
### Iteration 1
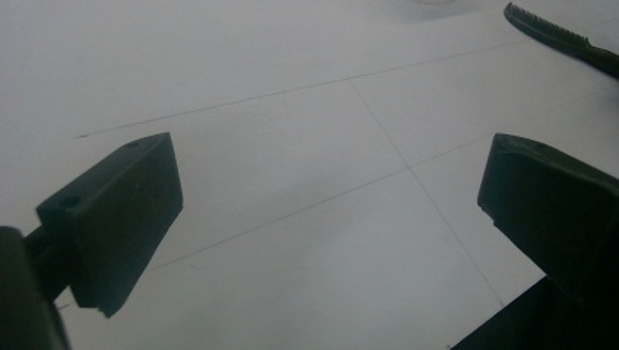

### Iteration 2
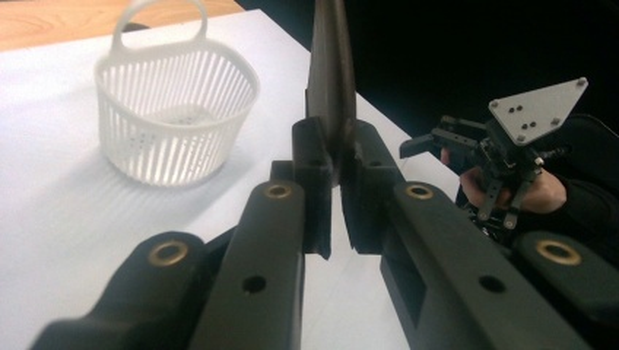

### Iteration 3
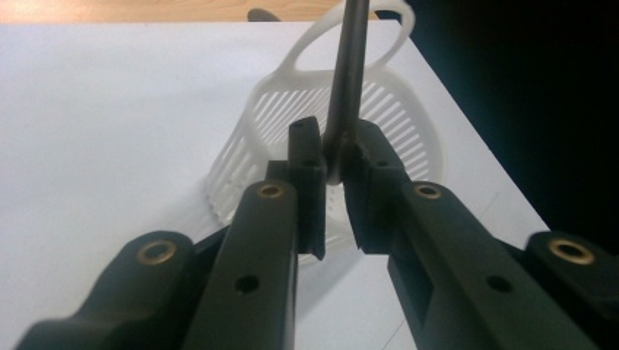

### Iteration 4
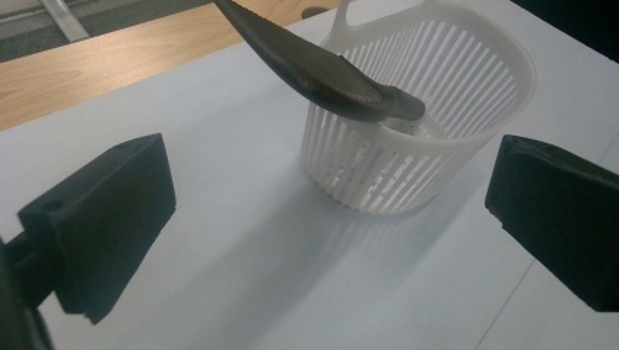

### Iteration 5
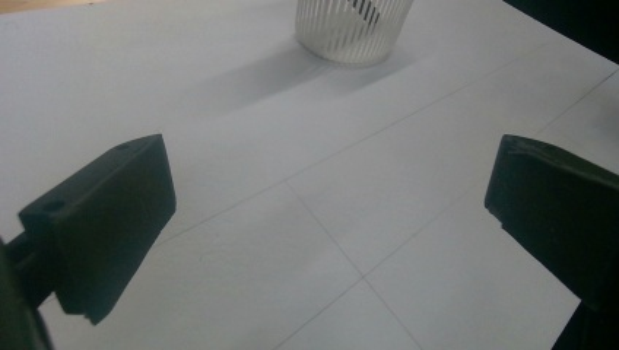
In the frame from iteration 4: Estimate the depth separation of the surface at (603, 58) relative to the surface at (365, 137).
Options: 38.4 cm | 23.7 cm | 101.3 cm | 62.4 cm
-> 23.7 cm
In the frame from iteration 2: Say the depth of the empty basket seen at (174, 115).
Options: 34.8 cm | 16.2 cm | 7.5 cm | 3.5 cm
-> 34.8 cm
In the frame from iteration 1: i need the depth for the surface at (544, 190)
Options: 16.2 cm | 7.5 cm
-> 7.5 cm
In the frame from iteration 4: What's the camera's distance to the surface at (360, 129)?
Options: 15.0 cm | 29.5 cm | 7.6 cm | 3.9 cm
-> 15.0 cm
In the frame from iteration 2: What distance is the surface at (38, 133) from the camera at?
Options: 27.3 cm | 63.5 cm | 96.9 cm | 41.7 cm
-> 27.3 cm
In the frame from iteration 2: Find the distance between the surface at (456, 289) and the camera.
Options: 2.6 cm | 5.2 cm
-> 5.2 cm
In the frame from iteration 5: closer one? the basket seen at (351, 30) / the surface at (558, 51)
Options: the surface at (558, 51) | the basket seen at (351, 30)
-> the basket seen at (351, 30)
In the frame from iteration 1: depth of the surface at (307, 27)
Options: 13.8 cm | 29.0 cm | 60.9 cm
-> 29.0 cm
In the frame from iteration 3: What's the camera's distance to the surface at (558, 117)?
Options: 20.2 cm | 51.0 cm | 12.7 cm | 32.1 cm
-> 51.0 cm
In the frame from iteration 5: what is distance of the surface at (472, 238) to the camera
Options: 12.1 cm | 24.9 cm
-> 24.9 cm
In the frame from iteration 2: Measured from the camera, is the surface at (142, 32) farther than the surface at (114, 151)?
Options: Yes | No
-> Yes
